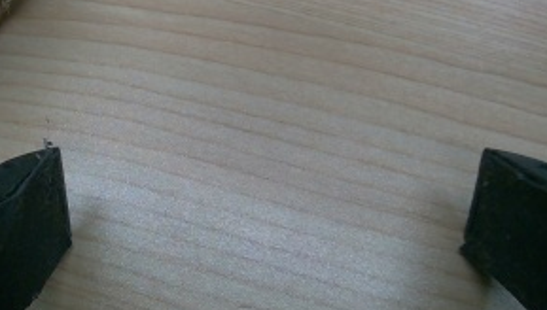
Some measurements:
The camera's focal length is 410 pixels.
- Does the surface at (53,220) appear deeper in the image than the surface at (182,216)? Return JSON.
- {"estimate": false}
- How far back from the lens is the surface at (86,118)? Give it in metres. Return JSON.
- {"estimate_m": 0.105}
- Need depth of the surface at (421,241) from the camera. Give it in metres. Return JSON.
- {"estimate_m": 0.101}
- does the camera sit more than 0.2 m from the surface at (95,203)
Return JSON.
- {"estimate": false}
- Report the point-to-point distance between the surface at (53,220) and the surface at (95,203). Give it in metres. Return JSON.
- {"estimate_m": 0.023}
